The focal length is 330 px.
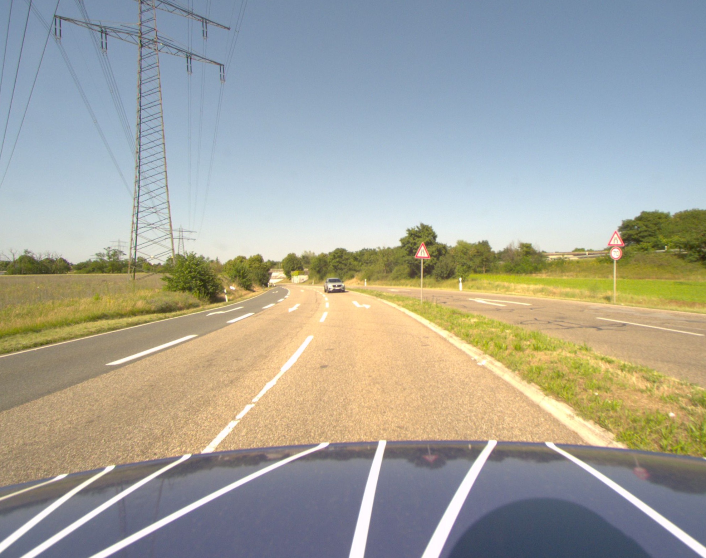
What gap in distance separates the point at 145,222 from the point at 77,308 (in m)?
50.0

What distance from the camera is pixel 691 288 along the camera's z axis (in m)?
22.7

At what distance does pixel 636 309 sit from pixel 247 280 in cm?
4796

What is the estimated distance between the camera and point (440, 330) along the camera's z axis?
28.2 feet

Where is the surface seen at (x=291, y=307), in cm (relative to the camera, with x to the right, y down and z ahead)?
(-343, 165, 1921)

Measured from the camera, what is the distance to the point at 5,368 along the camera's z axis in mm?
7589

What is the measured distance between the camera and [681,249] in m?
42.2

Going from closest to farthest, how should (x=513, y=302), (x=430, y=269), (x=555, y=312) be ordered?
1. (x=555, y=312)
2. (x=513, y=302)
3. (x=430, y=269)

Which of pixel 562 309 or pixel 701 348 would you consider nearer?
pixel 701 348

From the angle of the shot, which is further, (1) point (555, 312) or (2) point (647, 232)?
(2) point (647, 232)

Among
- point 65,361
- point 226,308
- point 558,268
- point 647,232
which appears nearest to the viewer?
point 65,361

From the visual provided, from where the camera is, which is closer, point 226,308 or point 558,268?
point 226,308

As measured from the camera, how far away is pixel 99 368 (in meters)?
7.06

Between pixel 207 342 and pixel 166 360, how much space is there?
6.16 ft

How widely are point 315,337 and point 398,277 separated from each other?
45.2 meters

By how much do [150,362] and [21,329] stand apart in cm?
739

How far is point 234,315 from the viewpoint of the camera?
1646cm

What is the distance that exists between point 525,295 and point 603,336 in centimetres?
1453

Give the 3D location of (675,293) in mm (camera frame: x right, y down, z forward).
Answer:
(22211, 982, 20331)

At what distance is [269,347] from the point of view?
8.26 m

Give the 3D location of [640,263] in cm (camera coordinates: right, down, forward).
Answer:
(4385, -237, 4556)

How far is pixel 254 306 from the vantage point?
2142 cm

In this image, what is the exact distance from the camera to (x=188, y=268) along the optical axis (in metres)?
27.3
